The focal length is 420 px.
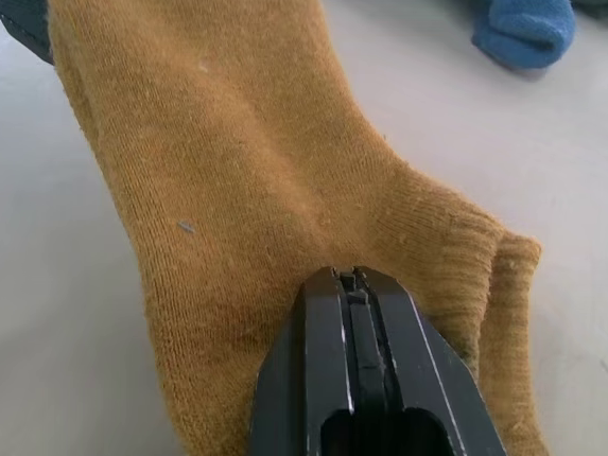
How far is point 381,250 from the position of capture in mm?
106

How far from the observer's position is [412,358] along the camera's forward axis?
6.4cm

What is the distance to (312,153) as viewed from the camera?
4.61 inches

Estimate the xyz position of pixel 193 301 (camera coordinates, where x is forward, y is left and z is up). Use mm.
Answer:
(85, 23, -15)

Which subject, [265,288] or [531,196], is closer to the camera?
[265,288]

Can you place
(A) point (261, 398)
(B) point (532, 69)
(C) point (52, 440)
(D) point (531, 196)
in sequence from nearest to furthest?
(A) point (261, 398), (C) point (52, 440), (D) point (531, 196), (B) point (532, 69)

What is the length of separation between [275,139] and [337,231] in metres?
0.032

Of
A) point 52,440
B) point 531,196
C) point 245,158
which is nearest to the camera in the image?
point 52,440

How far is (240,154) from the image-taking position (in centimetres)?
10.4

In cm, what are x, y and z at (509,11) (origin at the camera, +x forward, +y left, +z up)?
(18.9, -9.2, 9.7)

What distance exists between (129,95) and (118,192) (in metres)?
0.024

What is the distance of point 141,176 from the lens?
0.093 metres

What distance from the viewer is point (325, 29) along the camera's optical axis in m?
0.130

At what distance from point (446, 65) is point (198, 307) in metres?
0.164

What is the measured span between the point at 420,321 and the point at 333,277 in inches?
1.01

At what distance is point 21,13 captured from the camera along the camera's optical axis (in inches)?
4.27

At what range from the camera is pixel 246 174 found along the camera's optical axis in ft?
0.337

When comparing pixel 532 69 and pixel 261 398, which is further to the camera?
pixel 532 69

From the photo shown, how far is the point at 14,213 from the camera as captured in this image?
4.46 inches

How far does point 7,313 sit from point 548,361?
0.127 meters

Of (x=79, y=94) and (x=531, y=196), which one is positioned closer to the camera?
(x=79, y=94)

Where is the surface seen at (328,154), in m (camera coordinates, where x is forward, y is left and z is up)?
(0.117, -0.007, 0.020)

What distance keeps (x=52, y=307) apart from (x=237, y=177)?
0.173ft
